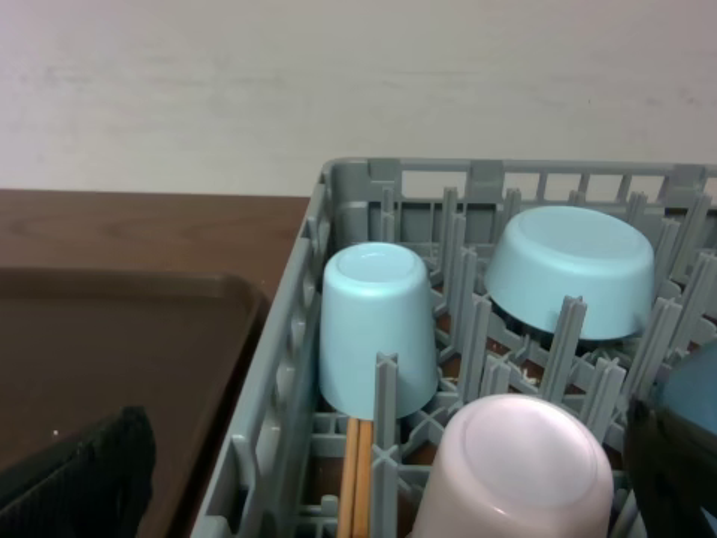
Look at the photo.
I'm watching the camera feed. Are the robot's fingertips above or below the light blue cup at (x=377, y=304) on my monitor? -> In the photo, the robot's fingertips are below the light blue cup at (x=377, y=304).
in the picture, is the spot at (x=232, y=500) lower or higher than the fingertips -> In the picture, the spot at (x=232, y=500) appears lower than the fingertips.
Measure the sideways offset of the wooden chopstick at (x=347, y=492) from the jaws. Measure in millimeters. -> Left: 16 millimeters.
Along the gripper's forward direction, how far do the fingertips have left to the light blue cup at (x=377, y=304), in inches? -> 5.8 inches.
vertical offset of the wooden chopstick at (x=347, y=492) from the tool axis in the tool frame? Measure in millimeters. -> Down: 133 millimeters.
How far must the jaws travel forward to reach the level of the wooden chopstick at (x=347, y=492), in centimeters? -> 10.3 centimeters.
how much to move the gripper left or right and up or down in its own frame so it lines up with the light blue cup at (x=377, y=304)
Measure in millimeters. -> Left: 1 millimeter; down: 50 millimeters.
